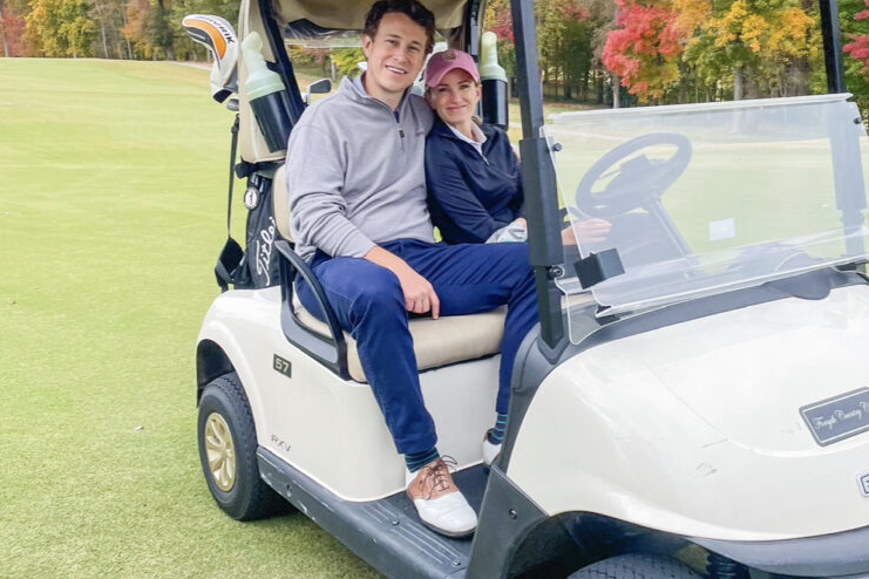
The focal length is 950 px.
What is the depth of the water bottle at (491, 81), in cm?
380.9
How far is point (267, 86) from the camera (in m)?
3.059
